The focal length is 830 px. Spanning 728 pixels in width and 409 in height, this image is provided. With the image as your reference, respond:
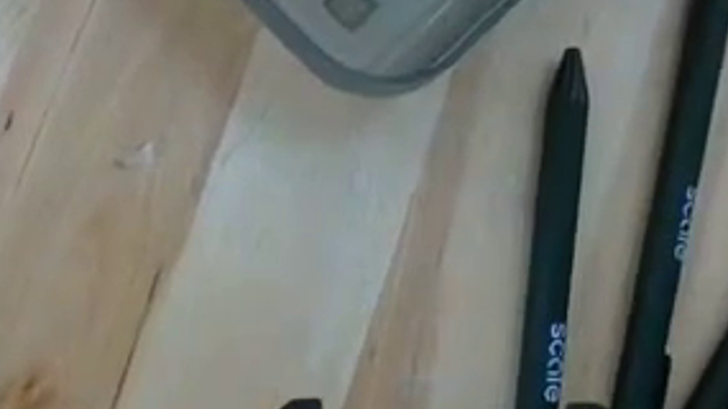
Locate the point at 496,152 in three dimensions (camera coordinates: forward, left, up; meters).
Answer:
(0.195, -0.031, 0.012)

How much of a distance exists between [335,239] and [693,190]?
90mm

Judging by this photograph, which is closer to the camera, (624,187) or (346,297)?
(346,297)

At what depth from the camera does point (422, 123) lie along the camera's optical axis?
0.19 meters

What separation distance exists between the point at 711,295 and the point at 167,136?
139 millimetres

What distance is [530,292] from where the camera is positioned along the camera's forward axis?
0.633ft

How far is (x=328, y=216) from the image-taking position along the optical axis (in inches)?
7.23

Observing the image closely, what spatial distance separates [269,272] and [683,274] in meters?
0.10

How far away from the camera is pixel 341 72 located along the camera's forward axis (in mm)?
177

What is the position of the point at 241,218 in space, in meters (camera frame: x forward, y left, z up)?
(0.179, 0.026, -0.003)

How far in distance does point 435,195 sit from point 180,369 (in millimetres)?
69

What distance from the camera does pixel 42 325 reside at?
0.17 meters

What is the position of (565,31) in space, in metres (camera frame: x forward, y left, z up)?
(0.202, -0.048, 0.041)

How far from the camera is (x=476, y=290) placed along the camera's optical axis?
0.19m

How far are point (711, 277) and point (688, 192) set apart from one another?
0.02 meters

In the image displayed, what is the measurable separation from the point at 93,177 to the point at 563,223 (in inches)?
4.13

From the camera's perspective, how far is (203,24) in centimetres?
18.0

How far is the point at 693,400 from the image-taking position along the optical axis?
20.4cm

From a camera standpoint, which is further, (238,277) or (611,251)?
(611,251)

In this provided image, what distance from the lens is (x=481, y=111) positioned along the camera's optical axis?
0.639 feet

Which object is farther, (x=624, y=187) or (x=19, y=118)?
(x=624, y=187)
